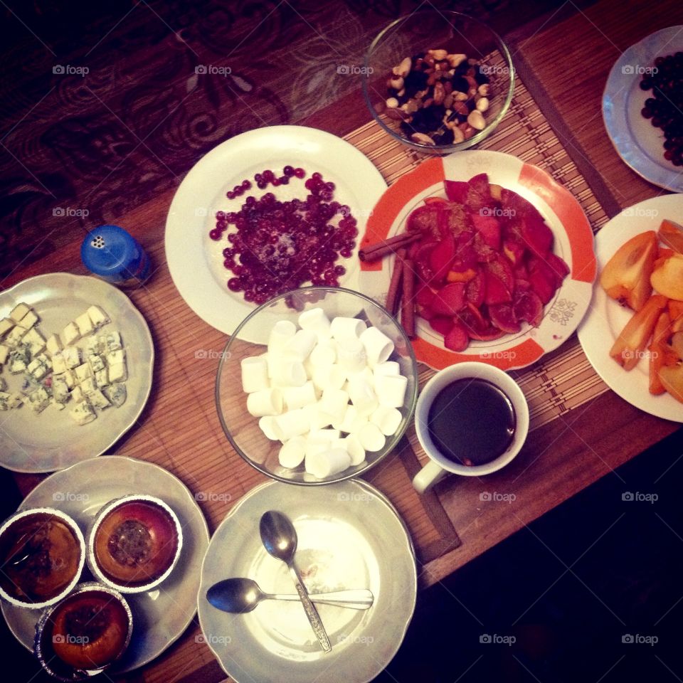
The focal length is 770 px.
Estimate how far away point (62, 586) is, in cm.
62.4
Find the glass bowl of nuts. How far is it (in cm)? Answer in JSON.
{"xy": [437, 81], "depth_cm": 67.8}
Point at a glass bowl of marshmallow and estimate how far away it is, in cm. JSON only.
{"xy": [316, 386], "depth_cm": 63.2}
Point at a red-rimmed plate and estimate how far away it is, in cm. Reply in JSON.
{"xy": [551, 212], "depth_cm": 65.6}
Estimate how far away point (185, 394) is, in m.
0.675
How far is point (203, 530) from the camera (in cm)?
64.0
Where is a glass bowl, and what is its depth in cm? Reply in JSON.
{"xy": [257, 346], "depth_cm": 66.0}
